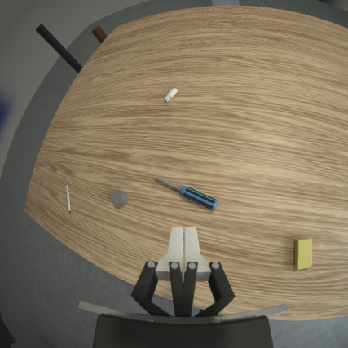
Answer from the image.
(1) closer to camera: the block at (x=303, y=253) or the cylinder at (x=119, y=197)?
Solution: block
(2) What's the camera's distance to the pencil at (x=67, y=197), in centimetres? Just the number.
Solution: 45
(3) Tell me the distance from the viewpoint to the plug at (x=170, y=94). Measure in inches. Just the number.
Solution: 17
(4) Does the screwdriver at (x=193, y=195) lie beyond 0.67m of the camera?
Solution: No.
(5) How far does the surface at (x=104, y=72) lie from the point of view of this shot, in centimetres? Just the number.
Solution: 61
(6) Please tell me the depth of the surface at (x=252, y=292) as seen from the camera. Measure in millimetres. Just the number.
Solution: 250
